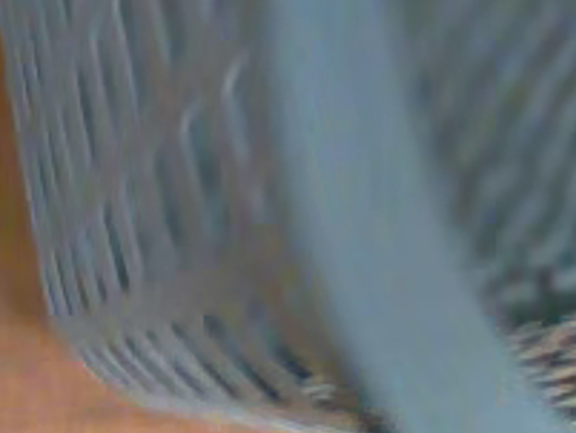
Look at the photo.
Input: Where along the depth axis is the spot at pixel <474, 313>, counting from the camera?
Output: ~3.8in
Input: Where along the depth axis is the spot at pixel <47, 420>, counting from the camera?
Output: ~13.7in
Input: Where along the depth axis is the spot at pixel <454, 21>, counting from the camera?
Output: ~18.0in
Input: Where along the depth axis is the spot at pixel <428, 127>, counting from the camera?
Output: ~17.1in
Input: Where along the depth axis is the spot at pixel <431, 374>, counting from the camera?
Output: ~3.6in
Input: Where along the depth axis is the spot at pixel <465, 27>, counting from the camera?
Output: ~18.1in
